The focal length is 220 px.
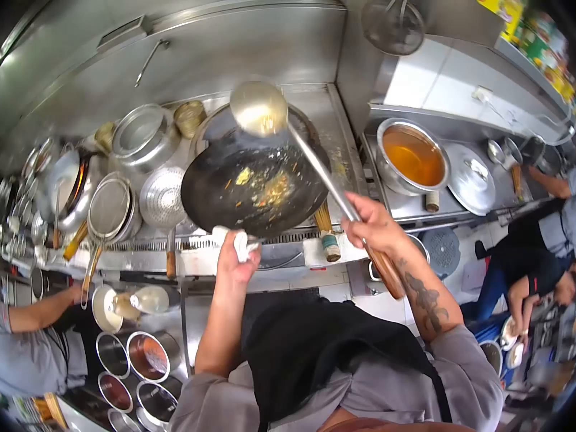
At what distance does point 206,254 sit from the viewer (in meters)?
0.74

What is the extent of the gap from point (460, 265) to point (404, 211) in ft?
4.45

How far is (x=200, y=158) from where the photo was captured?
2.209ft

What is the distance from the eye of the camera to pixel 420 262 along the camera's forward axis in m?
0.32

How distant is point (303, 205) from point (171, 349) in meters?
0.67

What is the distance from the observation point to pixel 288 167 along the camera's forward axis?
0.73 metres

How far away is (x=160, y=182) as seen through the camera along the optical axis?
813 millimetres

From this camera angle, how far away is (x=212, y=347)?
0.36 meters

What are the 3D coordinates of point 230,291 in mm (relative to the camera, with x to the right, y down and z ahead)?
(-110, 146, 404)

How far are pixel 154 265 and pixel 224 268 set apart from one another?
0.49 meters

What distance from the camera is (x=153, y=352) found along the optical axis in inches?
21.69

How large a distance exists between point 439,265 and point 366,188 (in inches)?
27.72

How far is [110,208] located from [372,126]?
3.652 feet

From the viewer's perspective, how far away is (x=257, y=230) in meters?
0.60

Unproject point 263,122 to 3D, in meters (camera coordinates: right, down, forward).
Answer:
(-0.056, -0.214, 0.476)

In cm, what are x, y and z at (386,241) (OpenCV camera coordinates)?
(15.3, 3.9, 32.1)

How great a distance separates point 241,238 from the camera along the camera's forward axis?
438 millimetres

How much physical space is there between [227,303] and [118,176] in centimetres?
73.5
